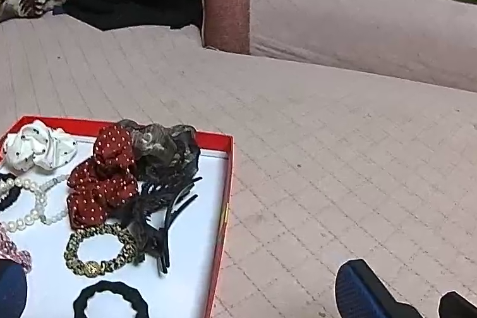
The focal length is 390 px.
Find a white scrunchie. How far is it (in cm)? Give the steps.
Pixel: (39, 145)
Endpoints: (38, 120), (39, 166)
Apparent span = sqrt((39 - 38)^2 + (166 - 120)^2) = 46 px
True span: about 4.7 cm
Depth = focal length * true span / apparent span = 390 * 4.7 / 46 = 39.8 cm
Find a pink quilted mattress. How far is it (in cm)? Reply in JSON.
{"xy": [450, 188], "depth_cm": 39.4}
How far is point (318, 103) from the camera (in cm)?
55.1
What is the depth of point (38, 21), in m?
0.836
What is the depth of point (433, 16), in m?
0.609
